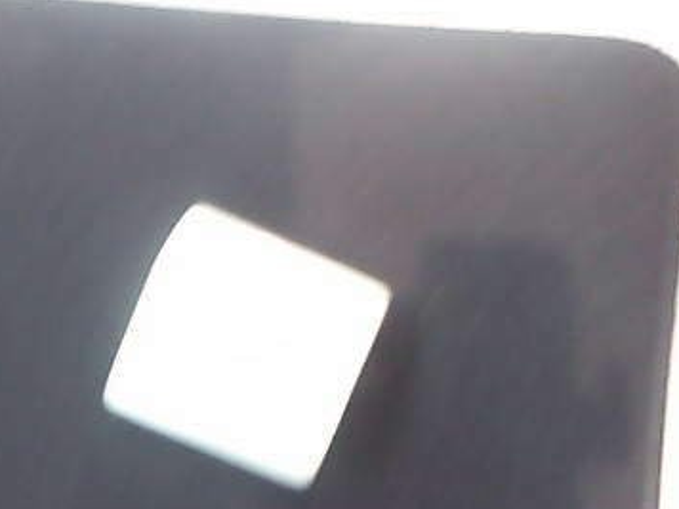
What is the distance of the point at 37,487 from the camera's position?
0.608 feet

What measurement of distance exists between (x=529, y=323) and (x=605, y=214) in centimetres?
2.9

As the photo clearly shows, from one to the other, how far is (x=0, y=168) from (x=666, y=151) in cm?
14.9

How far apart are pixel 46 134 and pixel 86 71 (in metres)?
0.02

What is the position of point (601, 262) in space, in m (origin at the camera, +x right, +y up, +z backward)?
(0.056, -0.002, -0.196)

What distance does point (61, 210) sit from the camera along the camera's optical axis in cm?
19.1

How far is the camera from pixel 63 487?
18.5 centimetres

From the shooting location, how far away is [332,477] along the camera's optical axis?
0.19 m

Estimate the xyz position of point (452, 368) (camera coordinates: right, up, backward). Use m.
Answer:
(0.024, -0.025, -0.191)

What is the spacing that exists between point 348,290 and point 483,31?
7.1 centimetres

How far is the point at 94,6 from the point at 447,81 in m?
0.08

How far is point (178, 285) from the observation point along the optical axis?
170 millimetres

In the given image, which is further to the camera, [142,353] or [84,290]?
[84,290]

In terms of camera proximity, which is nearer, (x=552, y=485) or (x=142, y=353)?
(x=142, y=353)

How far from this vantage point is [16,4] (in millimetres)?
196

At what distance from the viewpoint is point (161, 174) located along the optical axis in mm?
193

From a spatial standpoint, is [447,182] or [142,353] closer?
[142,353]

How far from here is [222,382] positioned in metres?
0.17

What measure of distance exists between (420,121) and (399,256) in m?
0.03

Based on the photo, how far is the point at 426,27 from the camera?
0.20 metres

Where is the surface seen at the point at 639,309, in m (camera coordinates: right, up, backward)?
(0.064, -0.012, -0.195)
